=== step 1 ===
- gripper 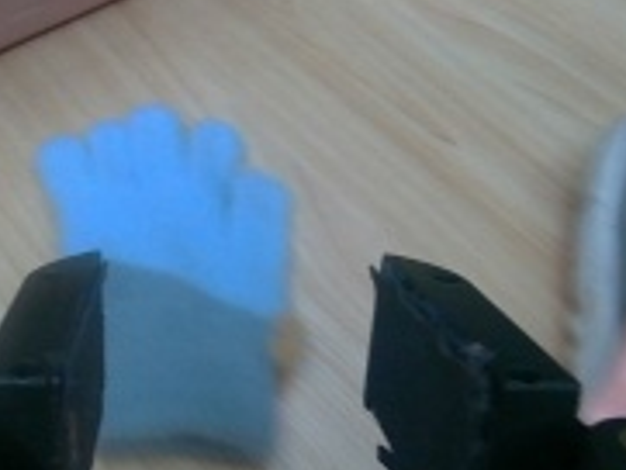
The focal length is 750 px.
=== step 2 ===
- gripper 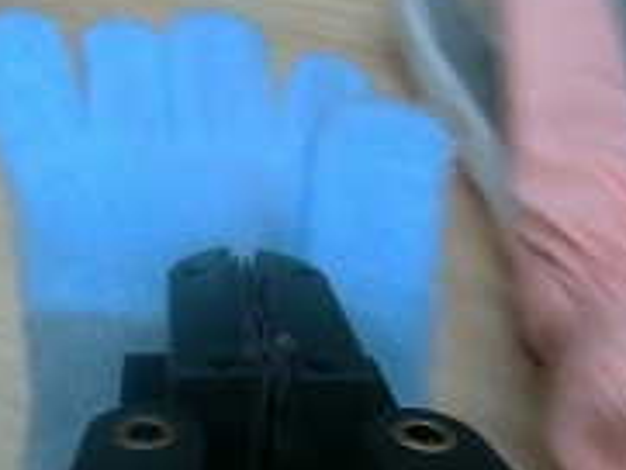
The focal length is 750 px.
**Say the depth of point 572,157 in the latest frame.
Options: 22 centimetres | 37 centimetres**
22 centimetres

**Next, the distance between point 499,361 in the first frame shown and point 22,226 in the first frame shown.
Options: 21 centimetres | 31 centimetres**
21 centimetres

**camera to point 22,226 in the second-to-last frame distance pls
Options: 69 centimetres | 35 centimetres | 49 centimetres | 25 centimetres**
25 centimetres

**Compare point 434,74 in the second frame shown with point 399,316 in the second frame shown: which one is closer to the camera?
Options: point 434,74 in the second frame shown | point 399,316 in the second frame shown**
point 399,316 in the second frame shown

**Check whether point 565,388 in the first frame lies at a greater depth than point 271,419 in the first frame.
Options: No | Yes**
No

